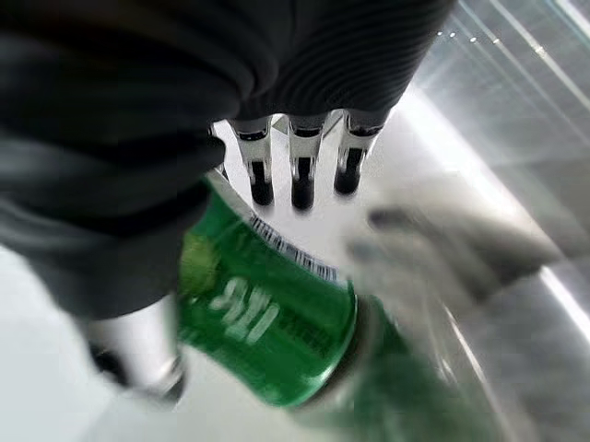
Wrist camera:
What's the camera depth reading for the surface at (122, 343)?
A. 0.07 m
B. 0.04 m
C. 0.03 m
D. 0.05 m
A. 0.07 m
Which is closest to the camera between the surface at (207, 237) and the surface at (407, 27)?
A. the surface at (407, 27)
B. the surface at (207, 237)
A. the surface at (407, 27)
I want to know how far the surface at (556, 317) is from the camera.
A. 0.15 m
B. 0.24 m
B. 0.24 m
